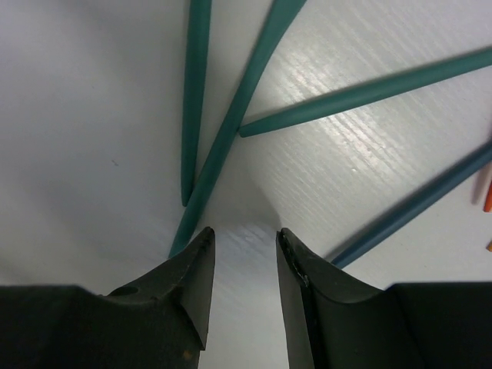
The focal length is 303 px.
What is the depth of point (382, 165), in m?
0.14
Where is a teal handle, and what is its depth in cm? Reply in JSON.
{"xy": [230, 131], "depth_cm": 13.5}
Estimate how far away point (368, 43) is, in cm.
12.3
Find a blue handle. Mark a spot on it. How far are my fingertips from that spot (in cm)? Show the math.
Where the fingertips would meet: pixel (245, 234), depth ~ 14.9 cm
Blue handle: pixel (415, 203), depth ~ 14.8 cm
Ahead = object depth - fingertip depth = 14.8 - 14.9 = -0.1 cm
Right of the fingertips ~ 8.4 cm
Down from the fingertips ~ -1.5 cm
Straight-line distance = sqrt(ahead**2 + right**2 + down**2) = sqrt((-0.1)**2 + 8.4**2 + (-1.5)**2) = 8.5 cm
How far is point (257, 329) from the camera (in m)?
0.18
